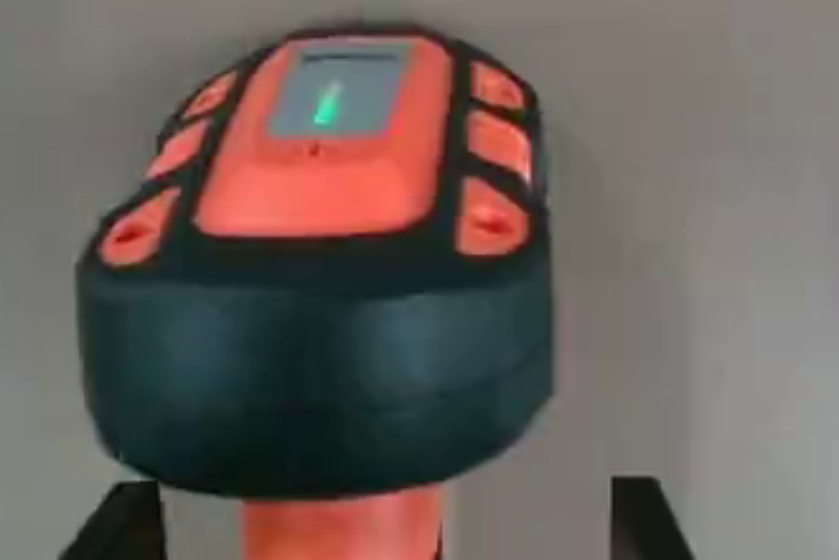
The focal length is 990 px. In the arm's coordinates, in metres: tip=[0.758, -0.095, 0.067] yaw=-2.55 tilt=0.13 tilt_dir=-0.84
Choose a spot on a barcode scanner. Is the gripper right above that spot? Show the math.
Barcode scanner: at (324, 283)
Where the gripper would land: (394, 504)
Gap right in the picture ~ -0.006 m
Gap up in the picture ~ 0.039 m
Picture right, in the arm's axes = (cos(yaw), sin(yaw)) = (cos(-2.55), sin(-2.55)) = (-0.830, -0.558)
Picture up, in the arm's axes = (-sin(yaw), cos(yaw)) = (0.558, -0.830)
Move = gap right * picture right + gap up * picture up = -0.006 * (-0.830, -0.558) + 0.039 * (0.558, -0.830) = (0.027, -0.029) m
Goal = tip + move = (0.758, -0.095) + (0.027, -0.029) = (0.785, -0.124) m
Distance to move = sqrt(0.027**2 + (-0.029)**2) = 0.040 m
Lined up (within 0.02 m)? 0.040 >= 0.02, so no
